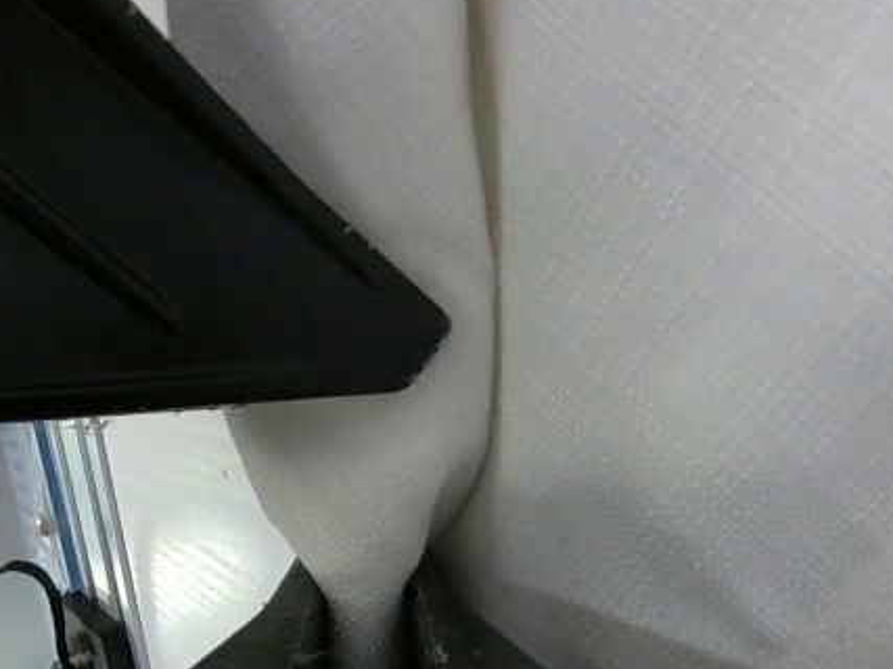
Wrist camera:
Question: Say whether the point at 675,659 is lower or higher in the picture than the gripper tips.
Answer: lower

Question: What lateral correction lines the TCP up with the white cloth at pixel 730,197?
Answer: 0.040m to the right

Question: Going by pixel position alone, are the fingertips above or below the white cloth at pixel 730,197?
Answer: below

